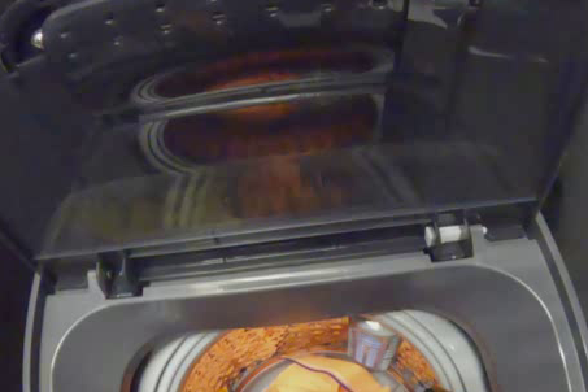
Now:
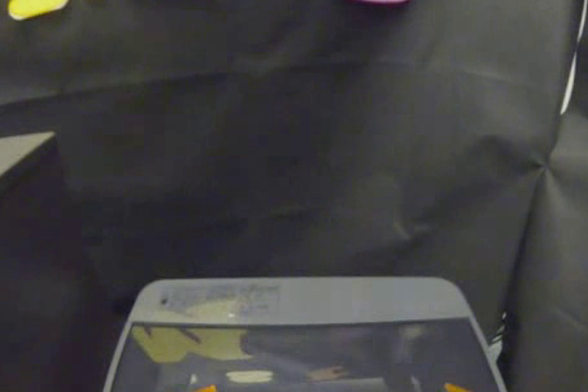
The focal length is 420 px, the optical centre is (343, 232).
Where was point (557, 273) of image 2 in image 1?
out of view
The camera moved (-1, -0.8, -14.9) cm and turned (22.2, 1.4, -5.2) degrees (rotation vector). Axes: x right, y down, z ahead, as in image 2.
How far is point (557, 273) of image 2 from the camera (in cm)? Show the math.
Same point in image 1: out of view, so can't triangulate
Estimated depth ≈ 69.6 cm
